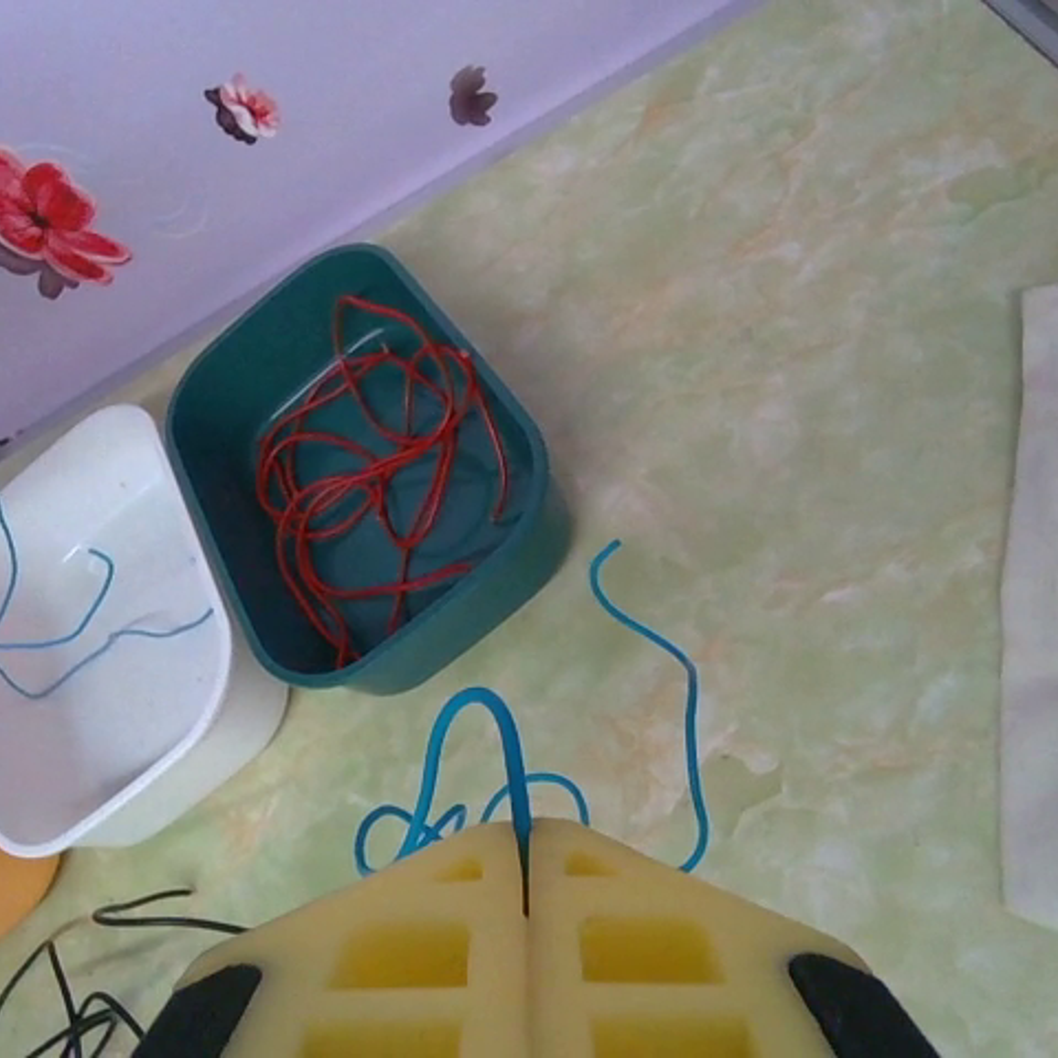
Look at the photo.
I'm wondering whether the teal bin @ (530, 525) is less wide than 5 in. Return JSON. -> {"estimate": false}
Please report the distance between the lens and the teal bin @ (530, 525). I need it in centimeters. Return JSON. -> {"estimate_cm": 35.8}
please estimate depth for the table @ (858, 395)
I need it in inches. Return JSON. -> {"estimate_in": 15.3}
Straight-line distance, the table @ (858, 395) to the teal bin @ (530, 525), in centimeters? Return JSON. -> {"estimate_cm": 16.5}
